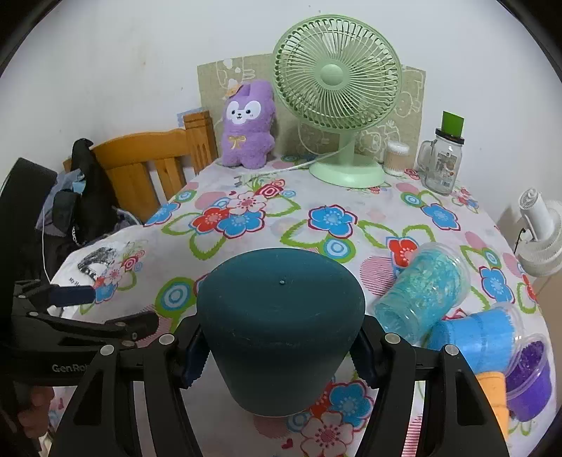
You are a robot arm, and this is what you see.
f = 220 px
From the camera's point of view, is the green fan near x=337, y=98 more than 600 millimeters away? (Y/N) N
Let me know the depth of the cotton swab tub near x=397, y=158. 424 millimeters
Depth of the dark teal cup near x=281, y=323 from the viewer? 66 millimeters
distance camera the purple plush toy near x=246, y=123 436 millimeters
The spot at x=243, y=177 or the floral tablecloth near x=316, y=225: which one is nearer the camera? the floral tablecloth near x=316, y=225
